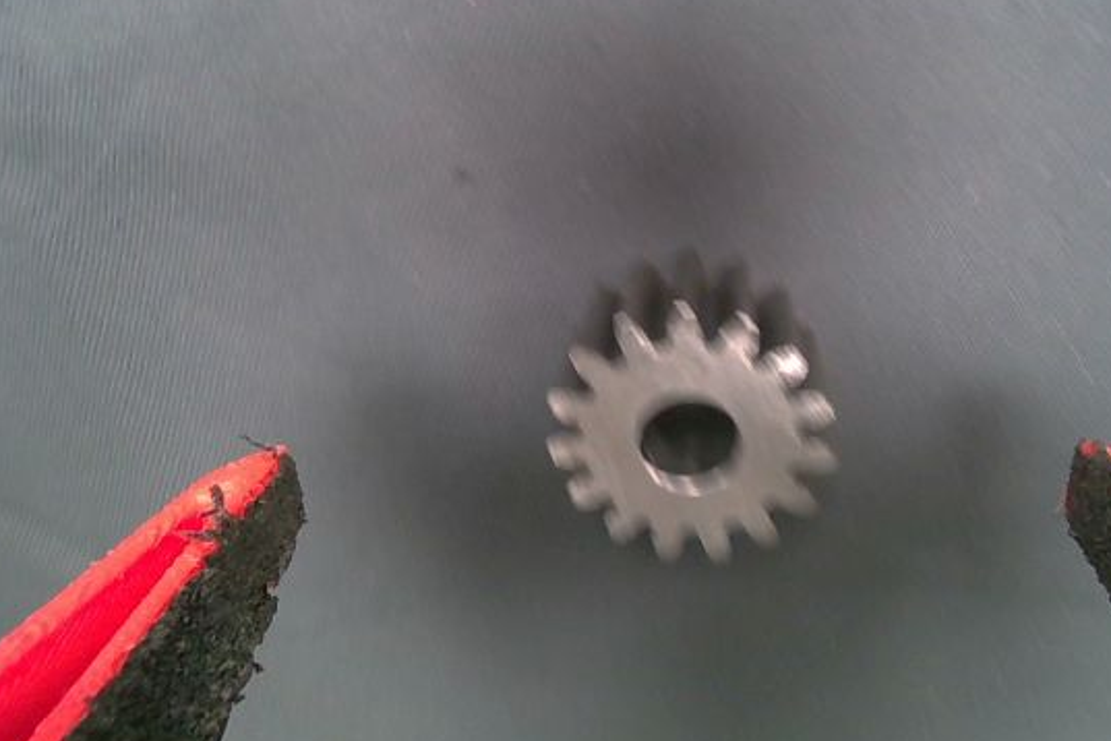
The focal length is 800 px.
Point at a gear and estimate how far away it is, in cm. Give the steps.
Pixel: (689, 417)
Edge pixels: (553, 456), (808, 376)
Size in pixels = √((808 - 553)² + (456 - 376)²) = 267 px
Actual size ≈ 4.0 cm
Distance = focal length · actual size / size in pixels = 800 · 4.0 / 267 = 12.0 cm
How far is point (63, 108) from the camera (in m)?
0.131
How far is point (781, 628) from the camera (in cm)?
15.6
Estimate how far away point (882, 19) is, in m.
0.113
